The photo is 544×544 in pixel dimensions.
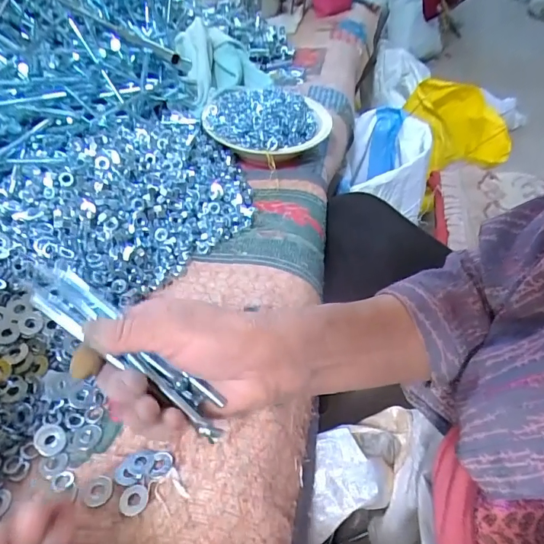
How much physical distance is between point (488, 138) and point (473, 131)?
43 millimetres

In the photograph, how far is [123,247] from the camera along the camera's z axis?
0.42 metres

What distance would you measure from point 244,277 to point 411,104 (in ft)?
2.69

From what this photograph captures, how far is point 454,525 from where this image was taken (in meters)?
0.32

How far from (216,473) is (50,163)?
1.119ft

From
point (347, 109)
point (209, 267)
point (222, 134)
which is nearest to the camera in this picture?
point (209, 267)

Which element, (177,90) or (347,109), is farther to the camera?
(347,109)

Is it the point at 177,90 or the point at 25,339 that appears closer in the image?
the point at 25,339

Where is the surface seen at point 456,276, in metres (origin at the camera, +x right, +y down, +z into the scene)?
(0.138, 0.004, 0.331)

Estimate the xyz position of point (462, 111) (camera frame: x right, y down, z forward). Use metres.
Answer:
(0.500, -0.421, 1.158)

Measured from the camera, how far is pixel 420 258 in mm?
622

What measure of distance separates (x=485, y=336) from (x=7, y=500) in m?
0.34

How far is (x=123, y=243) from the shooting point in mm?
422

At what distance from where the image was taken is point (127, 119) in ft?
1.79

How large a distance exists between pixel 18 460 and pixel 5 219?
0.687ft

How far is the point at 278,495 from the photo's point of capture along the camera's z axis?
310 millimetres

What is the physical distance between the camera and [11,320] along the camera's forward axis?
0.34 m

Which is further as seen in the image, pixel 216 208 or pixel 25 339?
pixel 216 208

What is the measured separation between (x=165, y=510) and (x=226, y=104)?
0.49m

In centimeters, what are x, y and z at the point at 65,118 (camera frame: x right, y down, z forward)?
(-23.4, -17.3, 49.7)

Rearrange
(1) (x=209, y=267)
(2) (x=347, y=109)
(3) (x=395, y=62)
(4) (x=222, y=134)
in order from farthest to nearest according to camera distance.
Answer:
(3) (x=395, y=62), (2) (x=347, y=109), (4) (x=222, y=134), (1) (x=209, y=267)

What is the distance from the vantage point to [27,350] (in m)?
0.34

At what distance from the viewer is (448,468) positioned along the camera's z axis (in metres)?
0.35
